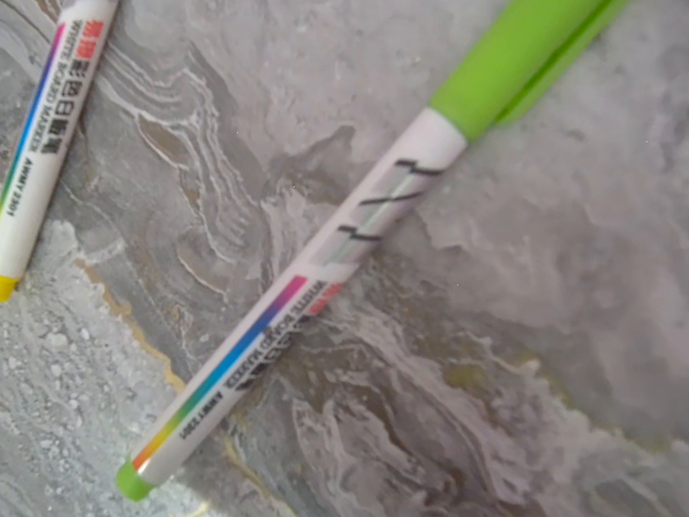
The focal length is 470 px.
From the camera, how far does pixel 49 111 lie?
0.10 metres

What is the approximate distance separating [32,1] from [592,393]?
0.487 ft

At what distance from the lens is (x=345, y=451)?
102mm

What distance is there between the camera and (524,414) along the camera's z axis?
0.321 feet

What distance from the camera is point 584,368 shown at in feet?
0.32

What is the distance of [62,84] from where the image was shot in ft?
0.32

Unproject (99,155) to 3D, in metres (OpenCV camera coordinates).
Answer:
(-0.060, -0.024, 0.106)

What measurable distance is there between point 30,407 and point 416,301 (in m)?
0.10

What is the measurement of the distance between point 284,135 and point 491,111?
0.04 m

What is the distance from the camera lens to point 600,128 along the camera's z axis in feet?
0.31

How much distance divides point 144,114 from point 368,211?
58 mm

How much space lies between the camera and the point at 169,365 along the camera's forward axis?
106 millimetres

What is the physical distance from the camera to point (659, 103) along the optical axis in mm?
95

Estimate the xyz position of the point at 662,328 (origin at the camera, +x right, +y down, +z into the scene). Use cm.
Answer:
(5.4, 1.2, 9.5)

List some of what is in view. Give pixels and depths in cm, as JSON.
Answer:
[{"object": "lime-capped pen", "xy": [296, 319], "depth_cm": 9.3}]
